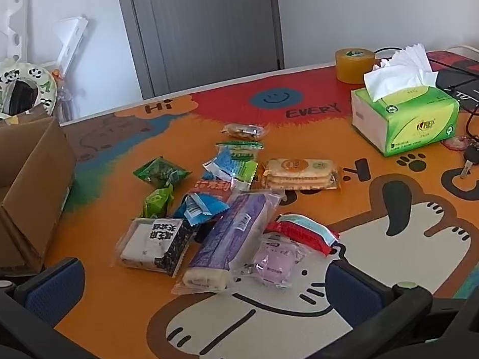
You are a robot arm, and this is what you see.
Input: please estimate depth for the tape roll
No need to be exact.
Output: 637 mm.
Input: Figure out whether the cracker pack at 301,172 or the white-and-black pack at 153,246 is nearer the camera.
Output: The white-and-black pack.
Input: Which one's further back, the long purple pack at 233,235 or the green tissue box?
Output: The green tissue box.
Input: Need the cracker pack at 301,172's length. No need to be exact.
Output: 86 mm.
